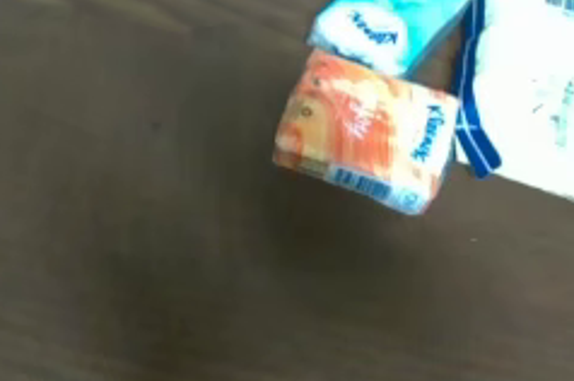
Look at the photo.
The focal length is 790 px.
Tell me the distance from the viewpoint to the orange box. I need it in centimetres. 34.5 cm
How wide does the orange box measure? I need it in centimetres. 5.2 cm
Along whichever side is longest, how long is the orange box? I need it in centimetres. 7.4 cm
